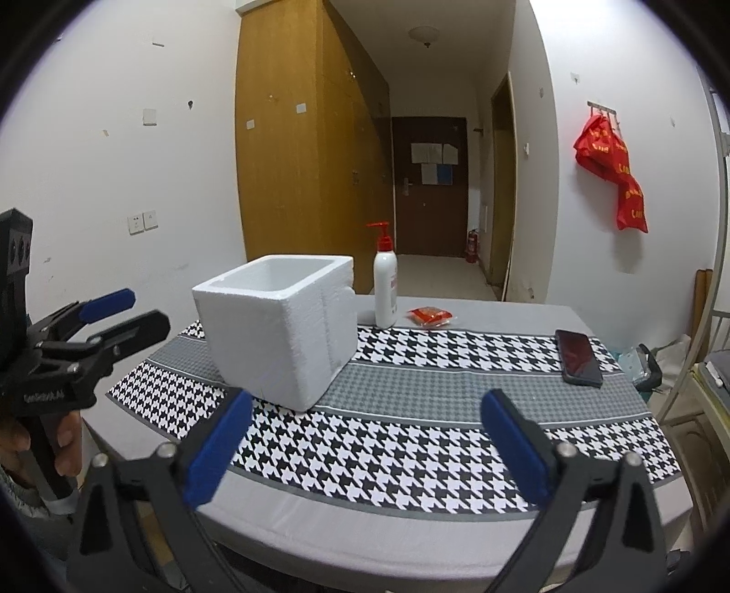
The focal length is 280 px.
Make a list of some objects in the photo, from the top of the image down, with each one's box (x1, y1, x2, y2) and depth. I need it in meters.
1. wooden wardrobe: [235, 0, 393, 293], 1.321 m
2. brown door: [392, 117, 468, 257], 3.758 m
3. white wall socket: [143, 210, 158, 230], 0.972 m
4. white wall socket: [127, 214, 145, 235], 0.893 m
5. white pump bottle: [368, 222, 397, 328], 0.494 m
6. red fire extinguisher: [465, 229, 479, 263], 3.594 m
7. white foam box: [193, 255, 357, 411], 0.289 m
8. red snack packet: [409, 307, 454, 328], 0.535 m
9. houndstooth table runner: [109, 327, 680, 520], 0.269 m
10. black smartphone: [555, 330, 603, 388], 0.360 m

